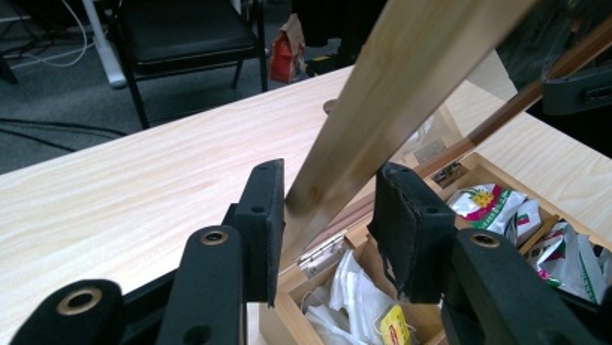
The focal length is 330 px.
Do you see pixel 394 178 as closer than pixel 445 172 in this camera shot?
Yes

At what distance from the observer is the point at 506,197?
0.268 metres

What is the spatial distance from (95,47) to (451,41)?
215.0cm

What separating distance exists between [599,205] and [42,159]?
150.7 centimetres

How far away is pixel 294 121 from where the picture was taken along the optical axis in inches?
16.59

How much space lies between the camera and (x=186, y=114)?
1.424 metres

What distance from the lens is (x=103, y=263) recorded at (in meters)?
0.265

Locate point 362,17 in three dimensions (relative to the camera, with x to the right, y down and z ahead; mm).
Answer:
(261, -716, 1488)

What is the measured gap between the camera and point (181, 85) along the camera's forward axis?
1.562 m

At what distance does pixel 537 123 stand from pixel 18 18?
2287 mm

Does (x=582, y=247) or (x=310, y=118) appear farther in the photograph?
(x=310, y=118)

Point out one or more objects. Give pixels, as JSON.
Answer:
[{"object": "wooden lid", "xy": [404, 88]}]

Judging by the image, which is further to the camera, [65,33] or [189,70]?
[65,33]

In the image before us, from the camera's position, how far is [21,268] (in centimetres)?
25.6

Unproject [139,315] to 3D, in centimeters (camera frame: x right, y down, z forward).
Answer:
(-3.3, 2.9, 6.4)

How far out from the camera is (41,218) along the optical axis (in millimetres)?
288

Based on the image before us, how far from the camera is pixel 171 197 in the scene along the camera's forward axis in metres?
0.318

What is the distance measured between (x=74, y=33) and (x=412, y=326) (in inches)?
87.73
